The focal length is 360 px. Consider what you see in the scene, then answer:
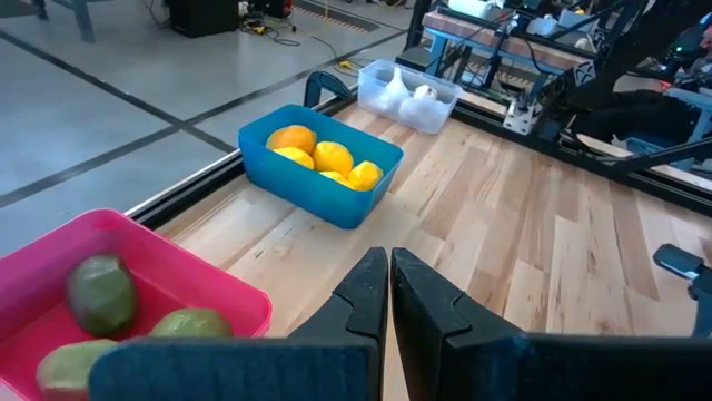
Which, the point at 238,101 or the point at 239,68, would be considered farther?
the point at 239,68

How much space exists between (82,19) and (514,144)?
137.20 inches

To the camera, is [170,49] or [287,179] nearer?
[287,179]

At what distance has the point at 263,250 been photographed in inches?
15.32

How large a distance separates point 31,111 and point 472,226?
250.6 cm

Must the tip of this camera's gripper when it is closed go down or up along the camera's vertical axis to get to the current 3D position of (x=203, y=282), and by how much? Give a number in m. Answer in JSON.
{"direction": "down", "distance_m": 0.046}

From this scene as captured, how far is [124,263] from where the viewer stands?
29.6 cm

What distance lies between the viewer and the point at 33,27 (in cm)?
279.3

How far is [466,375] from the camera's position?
5.0 cm

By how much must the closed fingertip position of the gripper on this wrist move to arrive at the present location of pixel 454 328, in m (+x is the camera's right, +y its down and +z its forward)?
(0.006, 0.002, -0.049)

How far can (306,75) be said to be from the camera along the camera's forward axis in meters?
3.05

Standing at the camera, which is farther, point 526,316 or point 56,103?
point 56,103

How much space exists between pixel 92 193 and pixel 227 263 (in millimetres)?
1602

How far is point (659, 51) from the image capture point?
517 millimetres

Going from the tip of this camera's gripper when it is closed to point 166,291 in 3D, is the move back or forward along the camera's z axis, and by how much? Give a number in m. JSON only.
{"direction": "forward", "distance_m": 0.212}

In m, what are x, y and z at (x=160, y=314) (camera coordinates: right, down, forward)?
(-0.171, 0.096, 0.310)

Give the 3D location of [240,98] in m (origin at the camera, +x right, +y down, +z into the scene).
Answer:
(-0.824, -0.735, 2.522)

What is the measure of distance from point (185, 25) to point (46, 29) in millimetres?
1007

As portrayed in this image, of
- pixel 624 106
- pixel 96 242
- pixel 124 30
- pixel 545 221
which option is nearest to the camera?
pixel 96 242

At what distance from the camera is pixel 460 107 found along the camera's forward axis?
76.0 cm

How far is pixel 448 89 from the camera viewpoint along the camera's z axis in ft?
2.41

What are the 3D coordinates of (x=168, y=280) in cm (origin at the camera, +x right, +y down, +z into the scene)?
(-16.7, 6.8, 31.6)

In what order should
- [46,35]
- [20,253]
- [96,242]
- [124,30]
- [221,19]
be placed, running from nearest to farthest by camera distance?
[20,253], [96,242], [46,35], [124,30], [221,19]

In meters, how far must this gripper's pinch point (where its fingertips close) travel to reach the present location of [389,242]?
0.33

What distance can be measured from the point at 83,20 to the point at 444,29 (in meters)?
2.88

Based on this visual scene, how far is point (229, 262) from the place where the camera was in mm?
369

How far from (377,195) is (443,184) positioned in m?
0.16
